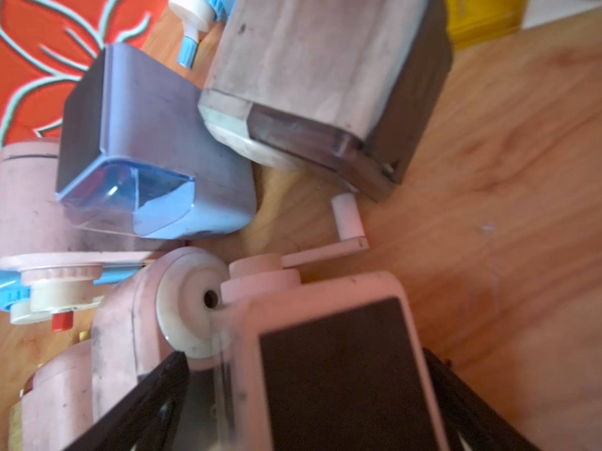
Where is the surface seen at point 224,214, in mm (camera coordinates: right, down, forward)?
(-40, -6, 132)

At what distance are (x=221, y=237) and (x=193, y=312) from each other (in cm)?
5.8

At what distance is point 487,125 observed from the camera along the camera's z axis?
0.094m

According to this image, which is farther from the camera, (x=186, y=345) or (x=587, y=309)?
(x=186, y=345)

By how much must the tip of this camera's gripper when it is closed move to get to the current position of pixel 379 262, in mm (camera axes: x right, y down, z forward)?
(33, -34, 14)

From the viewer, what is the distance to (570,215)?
8.1cm

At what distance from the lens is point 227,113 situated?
0.093 m

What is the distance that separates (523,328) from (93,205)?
175mm

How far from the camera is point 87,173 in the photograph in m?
0.099

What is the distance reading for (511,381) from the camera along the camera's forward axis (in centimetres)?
8.5

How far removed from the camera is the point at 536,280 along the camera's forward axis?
84 millimetres

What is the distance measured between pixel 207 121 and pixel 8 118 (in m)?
0.384

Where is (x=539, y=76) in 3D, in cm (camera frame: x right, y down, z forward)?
(8.3, -4.9, 8.7)

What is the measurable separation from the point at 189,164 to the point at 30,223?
0.282ft

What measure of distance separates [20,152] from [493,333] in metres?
0.226

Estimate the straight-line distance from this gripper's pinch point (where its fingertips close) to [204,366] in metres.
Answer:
0.045

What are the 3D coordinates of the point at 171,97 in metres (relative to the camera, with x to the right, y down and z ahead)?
(-0.059, -0.054, 0.114)

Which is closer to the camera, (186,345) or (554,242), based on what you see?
(554,242)

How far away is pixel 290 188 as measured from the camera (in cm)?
14.0

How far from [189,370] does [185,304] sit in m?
0.026

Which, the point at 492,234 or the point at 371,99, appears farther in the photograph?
the point at 492,234

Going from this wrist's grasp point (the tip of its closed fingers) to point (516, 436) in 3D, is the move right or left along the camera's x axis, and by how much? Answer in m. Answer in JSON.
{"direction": "right", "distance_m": 0.050}

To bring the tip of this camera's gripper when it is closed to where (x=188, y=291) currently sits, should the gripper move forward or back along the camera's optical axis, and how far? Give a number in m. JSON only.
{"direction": "forward", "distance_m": 0.021}

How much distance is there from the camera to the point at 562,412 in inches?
3.09

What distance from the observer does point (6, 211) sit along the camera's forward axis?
125 millimetres
